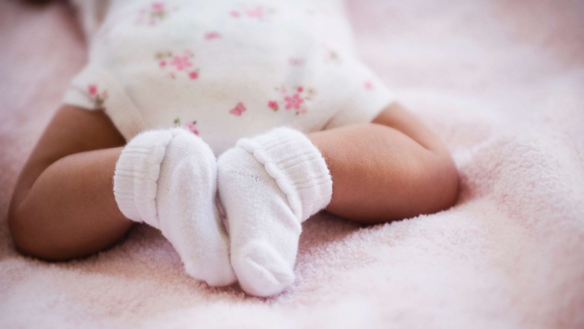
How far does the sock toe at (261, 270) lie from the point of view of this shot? 30.3 centimeters.
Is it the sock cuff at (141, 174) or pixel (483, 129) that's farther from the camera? Pixel (483, 129).
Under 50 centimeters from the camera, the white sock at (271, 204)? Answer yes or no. Yes.
